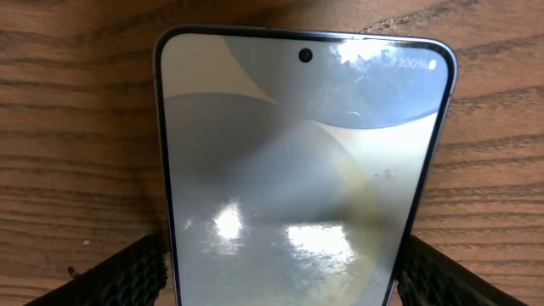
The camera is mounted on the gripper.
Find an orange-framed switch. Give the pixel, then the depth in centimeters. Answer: I can't tell, because I don't see any orange-framed switch.
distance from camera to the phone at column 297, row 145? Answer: Looking through the camera, the phone at column 297, row 145 is about 7.8 centimeters away.
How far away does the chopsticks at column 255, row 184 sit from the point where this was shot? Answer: I'd need a view that shows the chopsticks, and this one doesn't.
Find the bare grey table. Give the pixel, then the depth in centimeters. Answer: This photo doesn't show any bare grey table.
